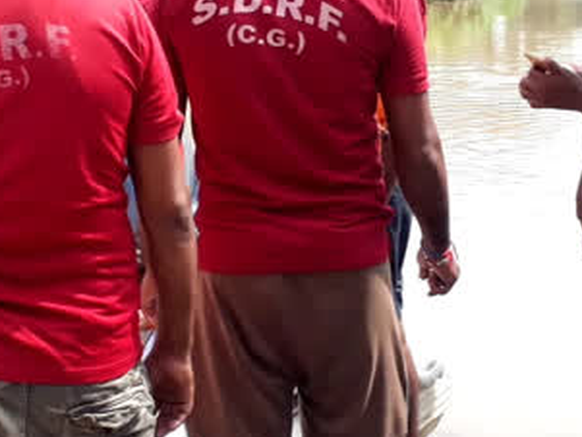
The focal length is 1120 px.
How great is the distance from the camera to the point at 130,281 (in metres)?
1.89

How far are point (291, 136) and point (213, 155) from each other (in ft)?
0.61

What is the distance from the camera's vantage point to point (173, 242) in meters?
1.91

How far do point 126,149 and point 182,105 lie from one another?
62cm

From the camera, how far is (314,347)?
236cm

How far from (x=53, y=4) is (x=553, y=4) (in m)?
32.7

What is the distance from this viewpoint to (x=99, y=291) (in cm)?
181

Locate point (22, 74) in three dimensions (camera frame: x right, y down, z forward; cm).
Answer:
(-41, -22, 167)

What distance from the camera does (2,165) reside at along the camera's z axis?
1692 mm

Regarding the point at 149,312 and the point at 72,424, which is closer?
the point at 72,424

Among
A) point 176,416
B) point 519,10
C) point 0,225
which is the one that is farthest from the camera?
point 519,10

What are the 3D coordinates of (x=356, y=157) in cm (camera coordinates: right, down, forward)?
(14, -13, 233)

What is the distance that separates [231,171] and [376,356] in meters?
0.49

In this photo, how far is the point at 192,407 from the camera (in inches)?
89.2

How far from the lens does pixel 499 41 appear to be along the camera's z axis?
21.7 m

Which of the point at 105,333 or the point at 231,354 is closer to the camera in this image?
the point at 105,333

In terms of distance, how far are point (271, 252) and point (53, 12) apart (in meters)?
0.79

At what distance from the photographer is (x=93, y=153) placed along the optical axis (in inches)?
69.2

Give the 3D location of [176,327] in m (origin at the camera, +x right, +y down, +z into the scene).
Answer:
(-0.20, 0.19, 1.99)

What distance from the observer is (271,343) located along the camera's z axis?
2378 millimetres

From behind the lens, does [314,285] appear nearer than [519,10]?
Yes

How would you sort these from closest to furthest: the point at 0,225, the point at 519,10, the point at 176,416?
the point at 0,225 → the point at 176,416 → the point at 519,10

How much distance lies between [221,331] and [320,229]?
31cm
